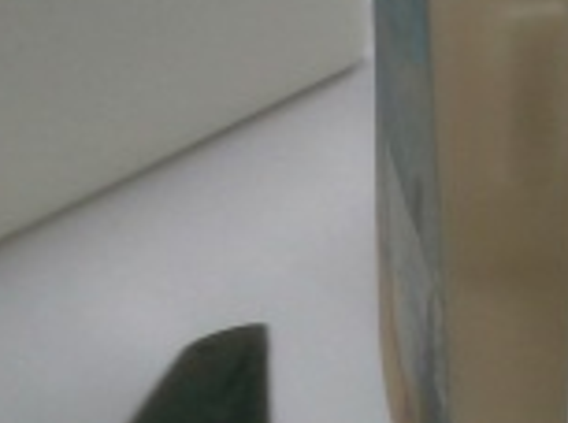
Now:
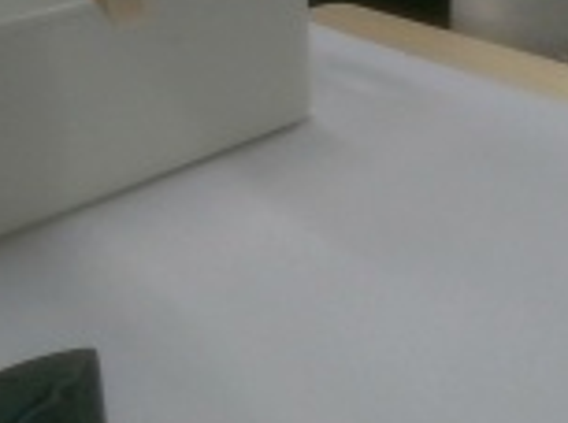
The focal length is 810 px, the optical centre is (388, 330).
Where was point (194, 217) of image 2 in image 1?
[240, 202]
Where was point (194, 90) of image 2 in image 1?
[230, 40]
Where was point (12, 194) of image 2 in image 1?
[20, 186]
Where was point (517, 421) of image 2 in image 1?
out of view
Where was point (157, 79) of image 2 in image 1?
[185, 30]
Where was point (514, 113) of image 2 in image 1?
out of view
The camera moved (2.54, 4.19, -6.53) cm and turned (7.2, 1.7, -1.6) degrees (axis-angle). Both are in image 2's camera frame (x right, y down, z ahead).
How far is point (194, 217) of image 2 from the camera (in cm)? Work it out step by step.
Match in image 1: (240, 202)
Lens distortion: small
Corrected for the turn = (240, 202) rotated by (-7.2, -1.7, 1.6) degrees = (219, 300)
Parallax in y = 300 - 217 = 83 px
Pixels from centre = 300 - 330 = -30 px
Depth = (focal length × move down - pixels from centre × move ahead) / parallax = (810 × 4.19 - (-30) × (-6.53)) / 83 = (3393.9 - 195.9) / 83 = 3198 / 83 = 38.5 cm
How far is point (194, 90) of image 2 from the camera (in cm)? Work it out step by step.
Match in image 1: (230, 40)
Lens distortion: small
Corrected for the turn = (230, 40) rotated by (-7.2, -1.7, 1.6) degrees = (218, 145)
Parallax in y = 145 - 90 = 55 px
Pixels from centre = 145 - 330 = -185 px
Depth = (focal length × move down - pixels from centre × move ahead) / parallax = (810 × 4.19 - (-185) × (-6.53)) / 55 = (3393.9 - 1208.05) / 55 = 2185.85 / 55 = 39.7 cm
